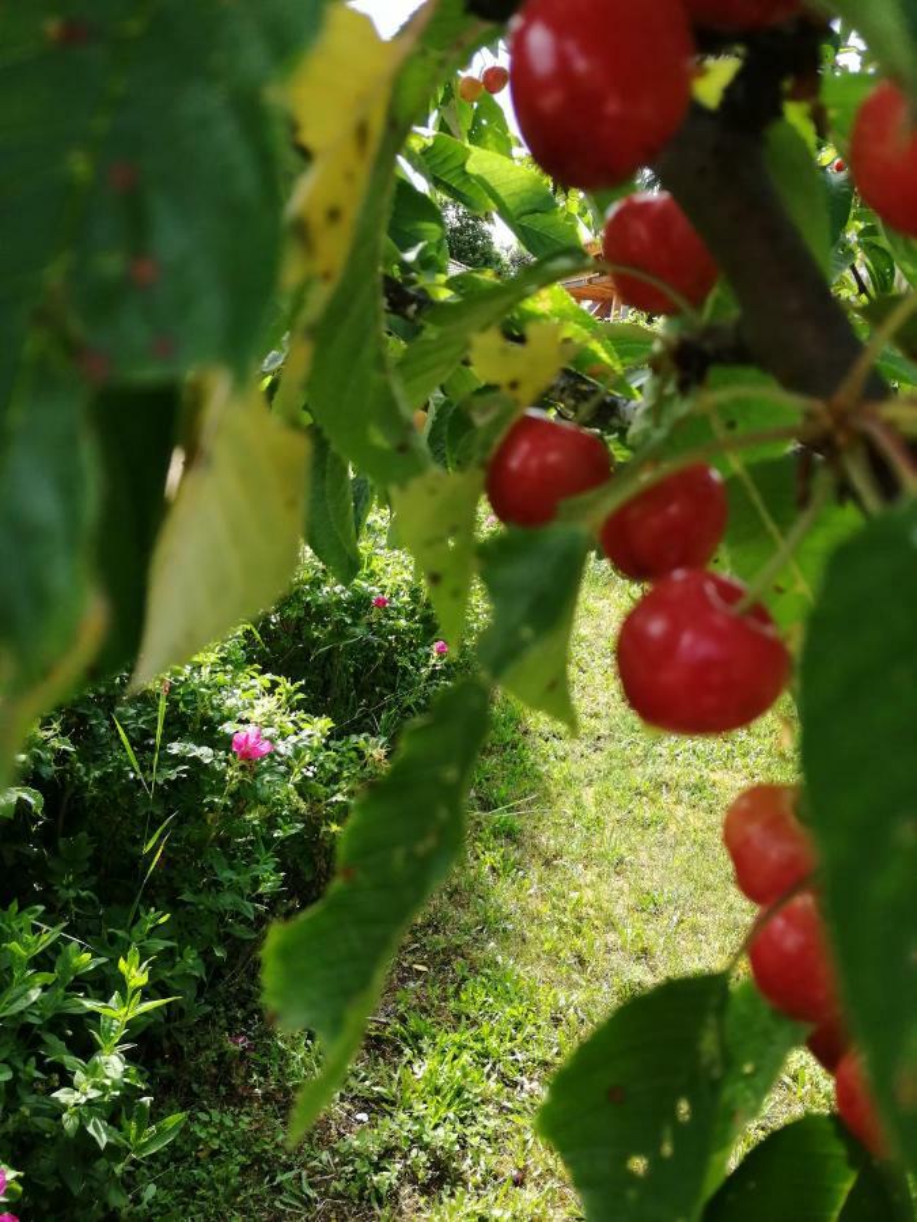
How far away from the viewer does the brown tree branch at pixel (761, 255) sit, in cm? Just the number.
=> 24.1
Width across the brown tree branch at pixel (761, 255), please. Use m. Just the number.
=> 0.013
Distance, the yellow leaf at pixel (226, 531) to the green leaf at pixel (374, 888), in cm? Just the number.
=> 5.9
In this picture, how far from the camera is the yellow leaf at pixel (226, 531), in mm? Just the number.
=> 194
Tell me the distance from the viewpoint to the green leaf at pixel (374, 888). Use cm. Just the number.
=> 22.4
